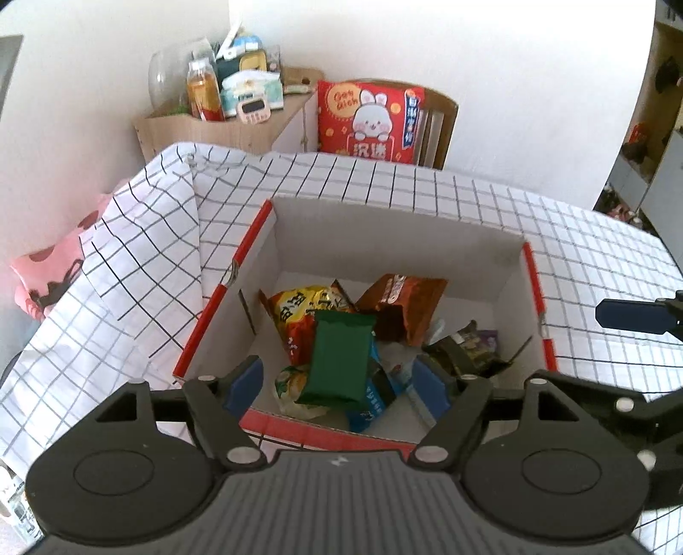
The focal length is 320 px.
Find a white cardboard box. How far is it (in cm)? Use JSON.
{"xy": [299, 241], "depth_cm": 35.3}
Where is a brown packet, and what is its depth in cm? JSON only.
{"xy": [404, 303], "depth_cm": 28.0}
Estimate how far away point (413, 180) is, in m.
0.537
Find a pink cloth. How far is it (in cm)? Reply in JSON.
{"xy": [65, 257], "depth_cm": 39.8}
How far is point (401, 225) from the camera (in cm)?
31.5
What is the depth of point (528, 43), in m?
0.703
